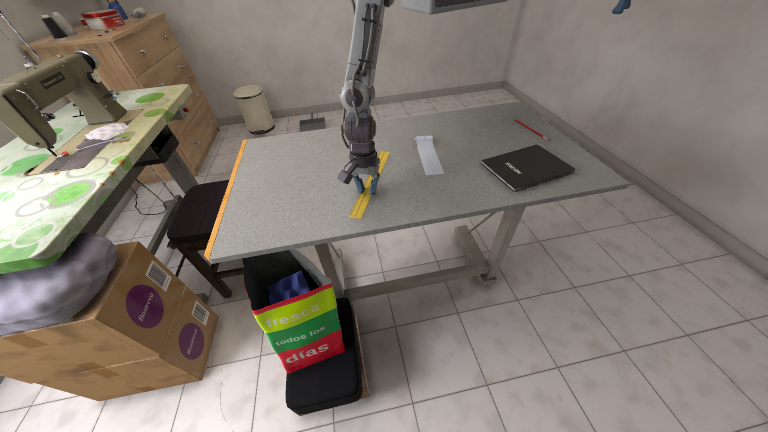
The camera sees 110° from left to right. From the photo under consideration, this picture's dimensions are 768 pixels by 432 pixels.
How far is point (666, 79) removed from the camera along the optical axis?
5.168ft

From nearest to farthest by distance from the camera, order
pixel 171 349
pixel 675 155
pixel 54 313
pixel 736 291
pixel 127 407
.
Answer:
pixel 54 313 → pixel 171 349 → pixel 127 407 → pixel 736 291 → pixel 675 155

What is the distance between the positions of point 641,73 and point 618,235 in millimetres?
1042

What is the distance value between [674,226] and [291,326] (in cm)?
210.7

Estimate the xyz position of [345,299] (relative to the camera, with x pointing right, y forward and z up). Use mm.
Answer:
(-156, 1104, -337)

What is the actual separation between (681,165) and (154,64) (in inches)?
132.53

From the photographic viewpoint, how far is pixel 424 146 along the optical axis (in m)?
0.910

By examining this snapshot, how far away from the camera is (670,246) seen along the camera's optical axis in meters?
1.477

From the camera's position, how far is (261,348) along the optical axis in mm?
1210

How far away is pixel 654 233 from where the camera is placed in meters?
1.544

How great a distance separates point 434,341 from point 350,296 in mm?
416

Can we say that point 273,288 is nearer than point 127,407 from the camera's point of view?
Yes

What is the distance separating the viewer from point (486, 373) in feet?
3.594

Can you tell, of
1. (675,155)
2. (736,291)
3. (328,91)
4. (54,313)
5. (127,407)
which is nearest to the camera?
(54,313)

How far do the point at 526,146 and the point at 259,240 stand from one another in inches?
33.23

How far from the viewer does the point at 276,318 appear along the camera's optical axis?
718mm

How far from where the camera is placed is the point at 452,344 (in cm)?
118.0

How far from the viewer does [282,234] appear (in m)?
0.668

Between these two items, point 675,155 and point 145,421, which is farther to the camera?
point 675,155

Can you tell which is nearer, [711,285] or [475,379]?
[475,379]

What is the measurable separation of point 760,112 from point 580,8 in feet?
4.395

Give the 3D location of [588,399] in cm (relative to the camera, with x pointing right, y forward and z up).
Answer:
(76.2, 101.8, -68.3)

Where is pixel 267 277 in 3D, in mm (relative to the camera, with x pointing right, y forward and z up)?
(-377, 885, -199)
